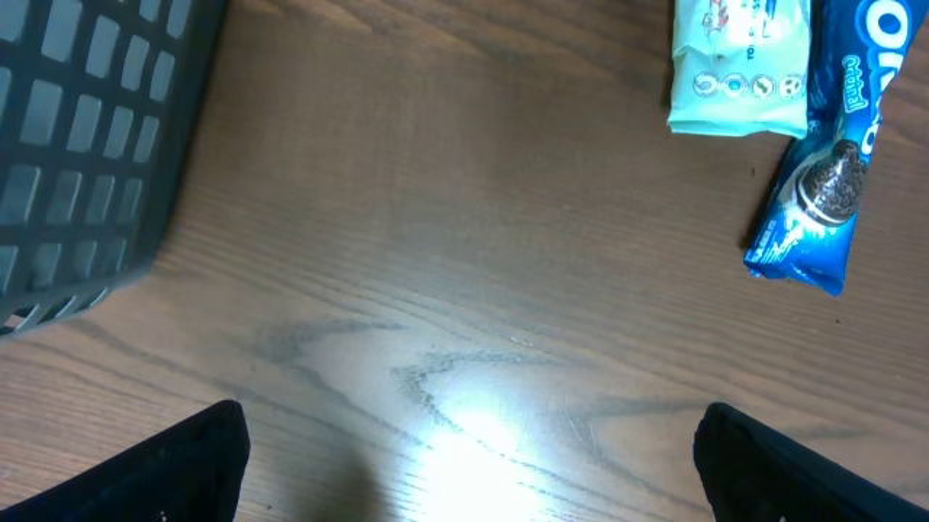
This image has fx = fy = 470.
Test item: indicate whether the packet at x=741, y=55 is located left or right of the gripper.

Right

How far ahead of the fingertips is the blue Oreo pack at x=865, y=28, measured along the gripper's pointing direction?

About 203 millimetres

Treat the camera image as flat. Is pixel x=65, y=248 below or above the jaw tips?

Above

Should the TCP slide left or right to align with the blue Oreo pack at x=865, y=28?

Right

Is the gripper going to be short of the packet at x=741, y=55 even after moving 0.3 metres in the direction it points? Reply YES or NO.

NO

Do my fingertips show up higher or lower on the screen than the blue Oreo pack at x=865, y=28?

Lower

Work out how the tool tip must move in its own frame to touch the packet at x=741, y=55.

Right: 152 millimetres, up: 61 millimetres and forward: 212 millimetres

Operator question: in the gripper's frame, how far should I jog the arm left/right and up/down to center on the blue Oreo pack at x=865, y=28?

Right: 209 millimetres and up: 75 millimetres

